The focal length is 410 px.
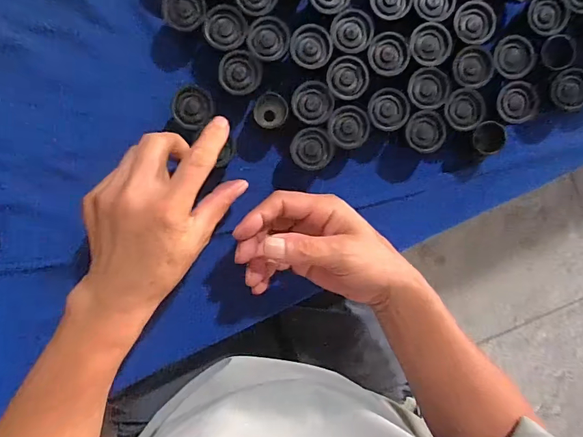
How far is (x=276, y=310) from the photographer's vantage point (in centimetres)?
39.5

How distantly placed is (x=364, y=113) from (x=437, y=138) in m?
0.067

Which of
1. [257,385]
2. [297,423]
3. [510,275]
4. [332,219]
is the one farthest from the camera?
[510,275]

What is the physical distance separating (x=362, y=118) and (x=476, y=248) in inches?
35.36

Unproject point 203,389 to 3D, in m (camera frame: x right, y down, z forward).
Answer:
(-0.092, 0.178, 0.425)

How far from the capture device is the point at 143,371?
0.380 metres

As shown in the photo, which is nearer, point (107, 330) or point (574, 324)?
point (107, 330)

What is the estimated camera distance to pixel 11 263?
1.216ft

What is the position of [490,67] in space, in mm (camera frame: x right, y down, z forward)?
(167, -127, 349)

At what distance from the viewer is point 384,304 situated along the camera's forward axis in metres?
0.357

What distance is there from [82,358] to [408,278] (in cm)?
26.3

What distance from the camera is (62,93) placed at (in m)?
0.363

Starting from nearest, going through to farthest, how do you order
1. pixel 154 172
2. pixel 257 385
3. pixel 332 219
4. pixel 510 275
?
pixel 154 172 < pixel 332 219 < pixel 257 385 < pixel 510 275

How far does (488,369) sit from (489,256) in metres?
0.837

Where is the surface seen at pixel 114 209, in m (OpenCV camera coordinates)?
(-0.124, -0.007, 0.285)

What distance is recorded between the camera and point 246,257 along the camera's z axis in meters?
0.329

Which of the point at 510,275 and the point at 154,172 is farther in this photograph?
the point at 510,275

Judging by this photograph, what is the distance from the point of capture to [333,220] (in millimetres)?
324

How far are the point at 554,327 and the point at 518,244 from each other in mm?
258

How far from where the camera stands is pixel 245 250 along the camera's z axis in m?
0.329

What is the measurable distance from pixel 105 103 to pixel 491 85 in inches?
13.19

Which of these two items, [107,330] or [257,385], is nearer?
[107,330]

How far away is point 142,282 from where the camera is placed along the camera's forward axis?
11.55 inches
